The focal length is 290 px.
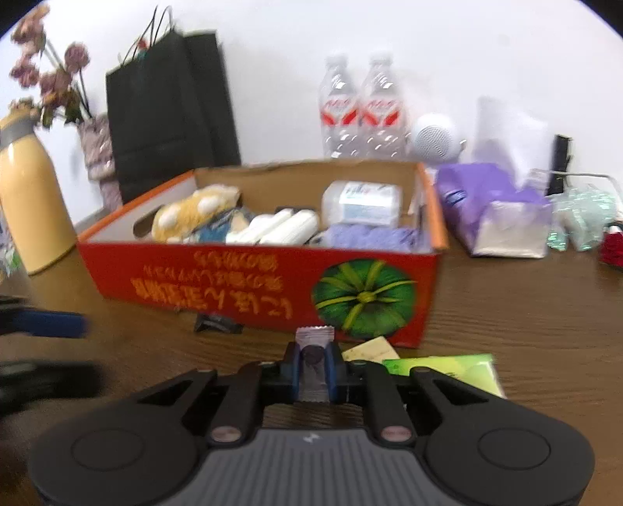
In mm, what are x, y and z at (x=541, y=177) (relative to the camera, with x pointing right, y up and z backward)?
(365, 167, -332)

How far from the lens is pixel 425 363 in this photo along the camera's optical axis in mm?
139

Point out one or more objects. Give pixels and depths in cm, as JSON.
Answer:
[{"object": "red box", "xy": [249, 288], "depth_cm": 17.7}]

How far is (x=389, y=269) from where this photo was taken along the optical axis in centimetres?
14.2

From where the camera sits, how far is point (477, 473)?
3.9 cm

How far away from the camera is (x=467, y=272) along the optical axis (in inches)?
9.17

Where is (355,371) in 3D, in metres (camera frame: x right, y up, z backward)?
(0.015, -0.032, -0.099)

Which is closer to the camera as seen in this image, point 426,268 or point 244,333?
point 426,268

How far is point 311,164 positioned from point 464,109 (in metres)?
0.259

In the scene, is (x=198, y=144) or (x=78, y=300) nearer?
(x=78, y=300)

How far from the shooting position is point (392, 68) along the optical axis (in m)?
0.316

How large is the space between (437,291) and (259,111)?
1.412 ft

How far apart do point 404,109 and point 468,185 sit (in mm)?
165

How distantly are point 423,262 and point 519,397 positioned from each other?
0.334 feet

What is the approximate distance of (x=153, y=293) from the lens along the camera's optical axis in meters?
0.216

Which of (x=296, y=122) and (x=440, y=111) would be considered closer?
(x=440, y=111)

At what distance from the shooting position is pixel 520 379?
0.449 ft

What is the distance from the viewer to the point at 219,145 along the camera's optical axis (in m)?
0.444
